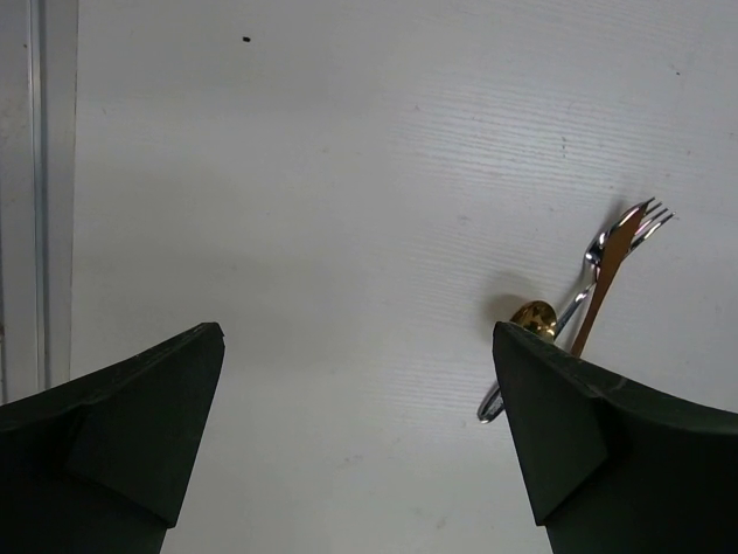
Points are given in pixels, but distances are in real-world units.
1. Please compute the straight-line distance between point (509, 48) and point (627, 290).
approximately 18.6 cm
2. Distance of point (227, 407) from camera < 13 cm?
no
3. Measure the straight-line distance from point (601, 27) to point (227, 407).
approximately 35.3 cm
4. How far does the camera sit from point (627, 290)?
approximately 32.5 cm
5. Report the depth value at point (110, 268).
approximately 29.6 cm
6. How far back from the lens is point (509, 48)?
approximately 28.3 cm
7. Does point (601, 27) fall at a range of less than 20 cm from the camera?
no
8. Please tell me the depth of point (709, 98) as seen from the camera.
approximately 29.9 cm
